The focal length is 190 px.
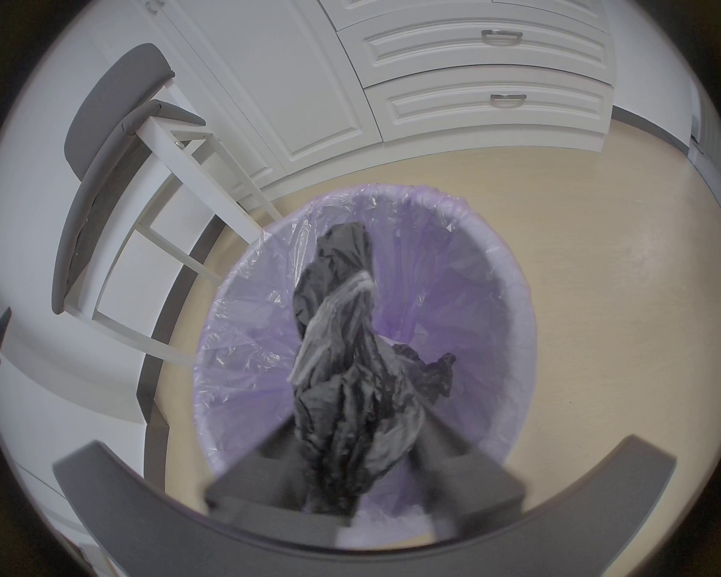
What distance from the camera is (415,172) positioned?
534mm

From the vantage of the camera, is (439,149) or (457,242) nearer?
(457,242)

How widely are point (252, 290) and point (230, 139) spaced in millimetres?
794

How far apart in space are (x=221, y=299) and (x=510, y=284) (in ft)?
0.690

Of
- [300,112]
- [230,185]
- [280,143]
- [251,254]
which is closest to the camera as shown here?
[251,254]

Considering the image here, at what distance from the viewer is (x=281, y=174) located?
70.1 centimetres

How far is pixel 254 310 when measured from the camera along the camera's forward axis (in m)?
0.170

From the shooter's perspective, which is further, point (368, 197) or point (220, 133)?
point (220, 133)

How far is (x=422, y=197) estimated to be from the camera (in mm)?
112

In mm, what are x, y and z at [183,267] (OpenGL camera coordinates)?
(-898, 109, -772)

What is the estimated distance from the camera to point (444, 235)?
106mm

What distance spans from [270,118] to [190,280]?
2.785ft

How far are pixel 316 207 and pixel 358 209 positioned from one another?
3.8cm

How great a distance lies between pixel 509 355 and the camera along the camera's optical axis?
2.40 inches

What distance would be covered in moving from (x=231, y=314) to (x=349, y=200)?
145 millimetres

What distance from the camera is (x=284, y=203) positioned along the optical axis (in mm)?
769

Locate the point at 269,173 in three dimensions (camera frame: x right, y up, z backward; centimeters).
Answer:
(-37.9, 48.1, -69.6)

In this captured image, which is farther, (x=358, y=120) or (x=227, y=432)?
(x=358, y=120)

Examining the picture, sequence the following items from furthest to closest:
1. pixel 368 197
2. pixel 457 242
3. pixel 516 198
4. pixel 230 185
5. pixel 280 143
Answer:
pixel 230 185 > pixel 280 143 > pixel 516 198 > pixel 368 197 > pixel 457 242

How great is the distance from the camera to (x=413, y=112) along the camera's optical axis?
438mm

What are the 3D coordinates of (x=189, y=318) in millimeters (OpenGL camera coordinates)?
(-746, -130, -677)

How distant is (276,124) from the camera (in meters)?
0.509

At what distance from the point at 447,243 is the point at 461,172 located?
52.2cm
